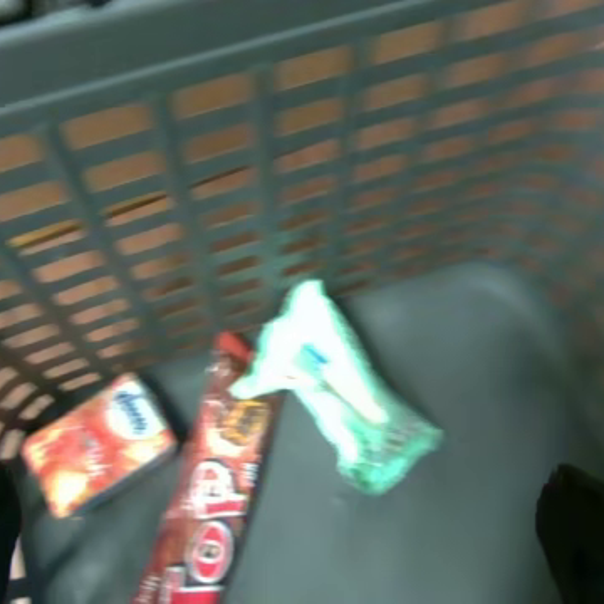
From the camera's view, if the gripper moved a little leftward, would the space between it and the red snack packet near 203,520 get smaller or larger?
Answer: smaller
From the camera's view, which way should the red snack packet near 203,520 not be slid if it is meant to get closer to the green packet near 312,363 sideways: left or right?
Answer: left
If a waterline drawn on the image rose steadily from its bottom edge, which of the green packet near 312,363 or the red snack packet near 203,520 would it reach last?
Answer: the green packet
Going from the bottom of the image toward the top, which do you get to later: the green packet near 312,363 or the red snack packet near 203,520?
Answer: the green packet
